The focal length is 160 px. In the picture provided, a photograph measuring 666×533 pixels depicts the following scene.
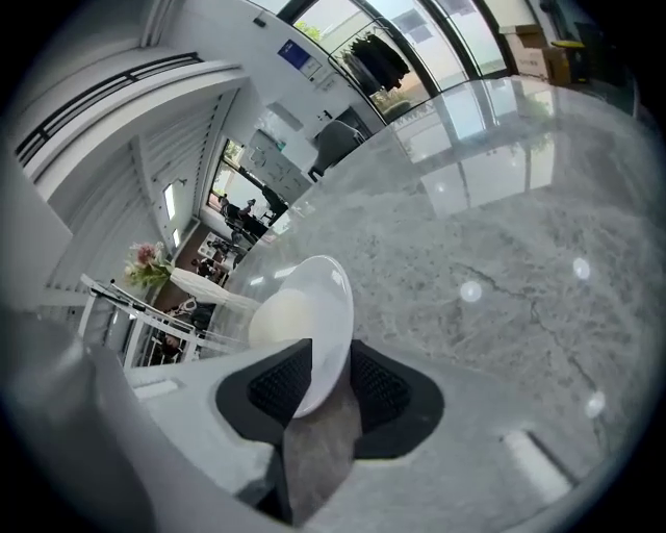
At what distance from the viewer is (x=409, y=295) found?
0.317ft

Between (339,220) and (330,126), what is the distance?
4.458 ft

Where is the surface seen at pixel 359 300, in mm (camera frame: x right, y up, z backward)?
(23, -27, -120)

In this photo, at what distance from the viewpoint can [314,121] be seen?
2096 mm

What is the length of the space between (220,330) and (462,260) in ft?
1.857

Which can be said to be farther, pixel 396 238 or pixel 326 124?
pixel 326 124

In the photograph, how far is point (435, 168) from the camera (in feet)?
0.430

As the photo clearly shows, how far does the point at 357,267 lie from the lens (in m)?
0.146

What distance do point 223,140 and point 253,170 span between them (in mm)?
1307

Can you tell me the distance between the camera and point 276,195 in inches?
138.89

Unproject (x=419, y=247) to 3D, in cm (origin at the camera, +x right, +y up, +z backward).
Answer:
(6.7, 1.4, -10.8)

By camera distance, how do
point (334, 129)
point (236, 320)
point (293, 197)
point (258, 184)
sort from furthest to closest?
point (258, 184) → point (293, 197) → point (334, 129) → point (236, 320)

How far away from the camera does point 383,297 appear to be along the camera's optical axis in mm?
111

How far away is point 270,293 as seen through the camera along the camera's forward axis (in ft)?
0.855

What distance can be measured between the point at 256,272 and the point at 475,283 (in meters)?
0.420

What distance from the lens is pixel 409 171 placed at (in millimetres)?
159

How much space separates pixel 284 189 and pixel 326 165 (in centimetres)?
214.2

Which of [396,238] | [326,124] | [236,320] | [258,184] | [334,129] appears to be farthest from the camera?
[258,184]

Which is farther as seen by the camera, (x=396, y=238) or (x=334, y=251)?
(x=334, y=251)

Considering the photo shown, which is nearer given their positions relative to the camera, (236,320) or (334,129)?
(236,320)

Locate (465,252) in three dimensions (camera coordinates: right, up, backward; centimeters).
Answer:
(8.6, 0.8, -8.1)

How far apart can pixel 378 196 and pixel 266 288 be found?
9.46 inches

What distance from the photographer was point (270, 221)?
12.369 ft
